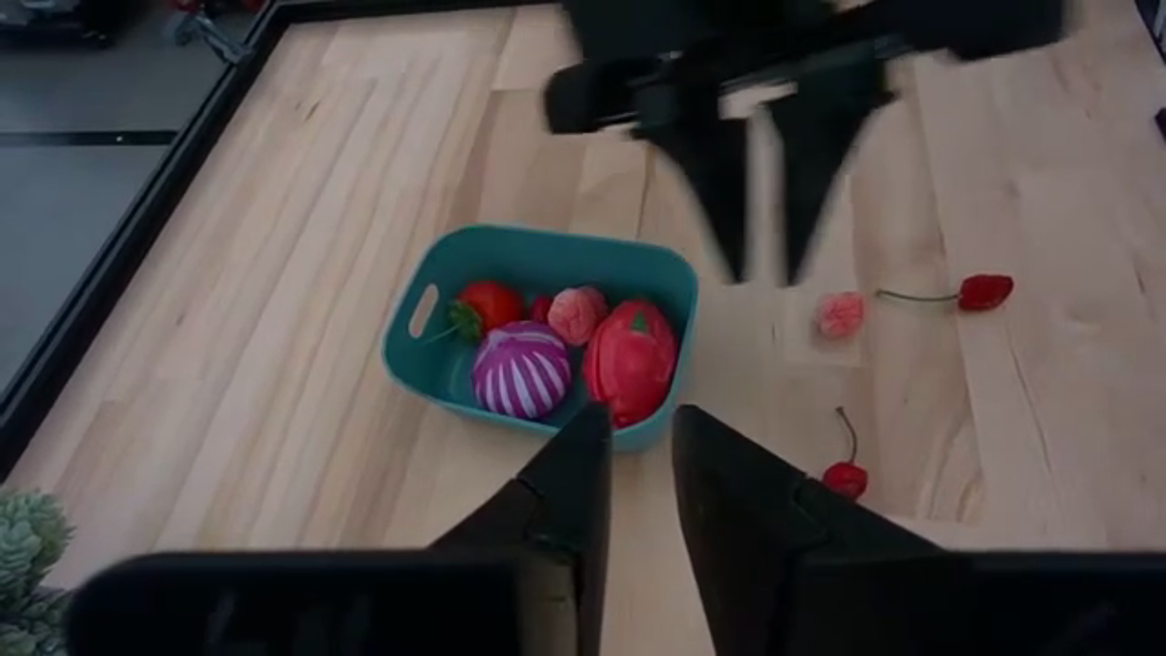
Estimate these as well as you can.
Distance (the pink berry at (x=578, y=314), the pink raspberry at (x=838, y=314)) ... 14 cm.
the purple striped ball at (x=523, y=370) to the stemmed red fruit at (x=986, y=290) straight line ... 26 cm.
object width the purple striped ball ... 5 cm.
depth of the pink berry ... 33 cm.
